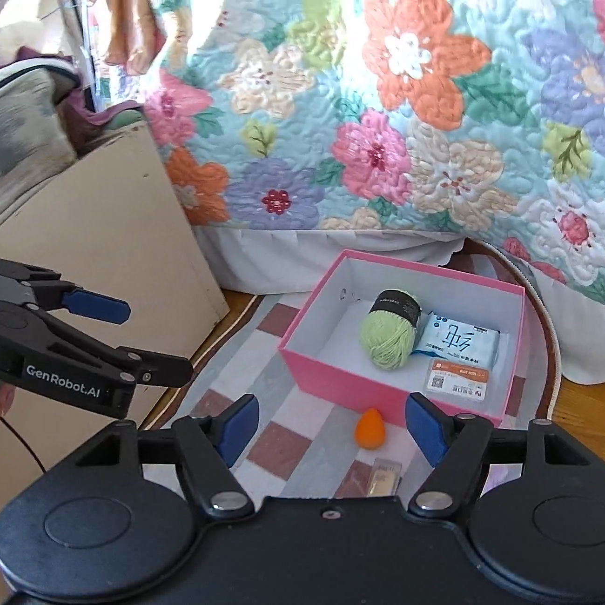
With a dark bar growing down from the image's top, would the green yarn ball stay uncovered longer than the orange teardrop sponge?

No

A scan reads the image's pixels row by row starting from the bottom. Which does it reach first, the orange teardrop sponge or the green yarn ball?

The orange teardrop sponge

